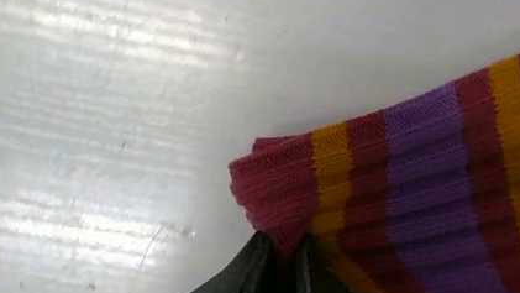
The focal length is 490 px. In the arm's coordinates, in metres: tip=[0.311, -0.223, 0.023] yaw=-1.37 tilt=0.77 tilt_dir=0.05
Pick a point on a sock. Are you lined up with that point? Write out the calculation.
Sock: at (508, 194)
Going straight down, the gripper lands at: (285, 243)
Error right in the image ≈ 0.071 m
Error up in the image ≈ 0.015 m
Image right, in the arm's axes = (cos(yaw), sin(yaw)) = (cos(-1.37), sin(-1.37)) = (0.199, -0.980)
Image up, in the arm's axes = (-sin(yaw), cos(yaw)) = (0.980, 0.199)
Move = error right · image right + error up · image up = 0.071 · (0.199, -0.980) + 0.015 · (0.980, 0.199) = (0.029, -0.067) m
Target = tip + move = (0.311, -0.223) + (0.029, -0.067) = (0.340, -0.290) m
Distance to move = √(0.029² + (-0.067)²) = 0.073 m
Lined up (within 0.02 m)? 0.073 ≥ 0.02, so no
